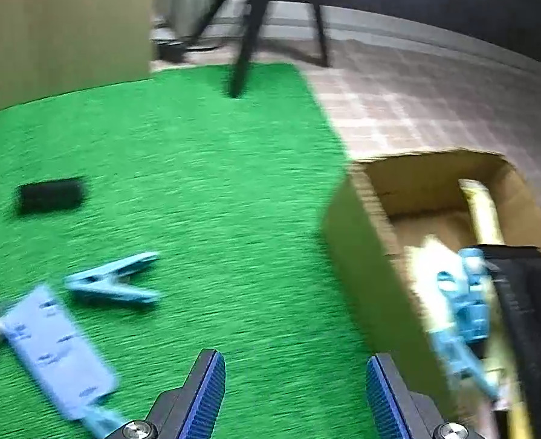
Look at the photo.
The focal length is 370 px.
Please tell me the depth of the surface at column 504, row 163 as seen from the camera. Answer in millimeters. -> about 263 millimeters
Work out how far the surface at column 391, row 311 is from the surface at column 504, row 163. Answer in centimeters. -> about 18.1 centimeters
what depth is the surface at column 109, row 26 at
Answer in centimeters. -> about 26.2 centimeters
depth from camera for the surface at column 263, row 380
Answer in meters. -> about 0.190 meters
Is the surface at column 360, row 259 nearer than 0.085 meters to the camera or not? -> no
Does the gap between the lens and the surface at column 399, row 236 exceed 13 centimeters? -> yes
